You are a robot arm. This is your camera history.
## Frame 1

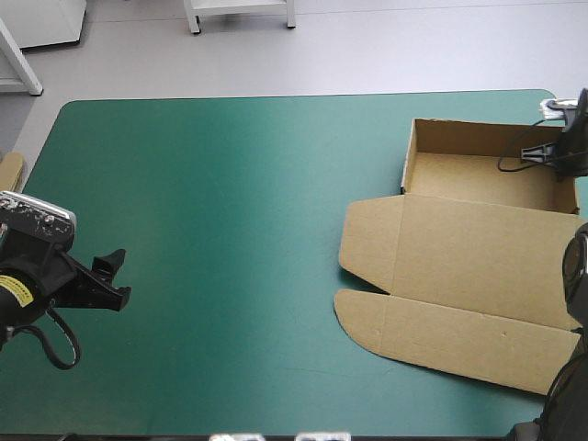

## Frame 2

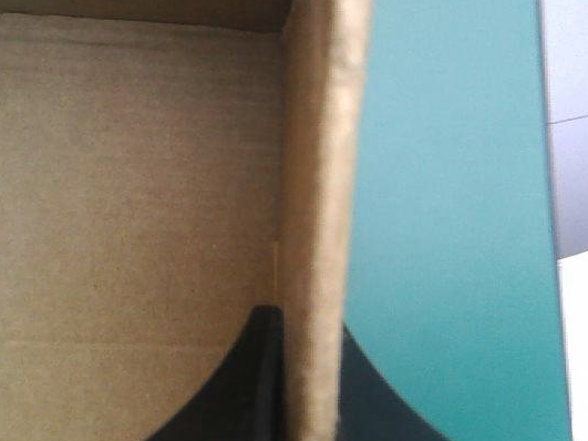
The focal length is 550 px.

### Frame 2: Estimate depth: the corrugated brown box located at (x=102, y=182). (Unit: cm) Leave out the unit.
15.9

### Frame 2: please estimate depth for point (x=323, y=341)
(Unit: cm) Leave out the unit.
7.0

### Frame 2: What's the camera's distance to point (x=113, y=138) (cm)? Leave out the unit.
15.8

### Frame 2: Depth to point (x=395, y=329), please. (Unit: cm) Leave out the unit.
19.0

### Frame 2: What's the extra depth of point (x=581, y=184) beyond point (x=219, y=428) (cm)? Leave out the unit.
21.1

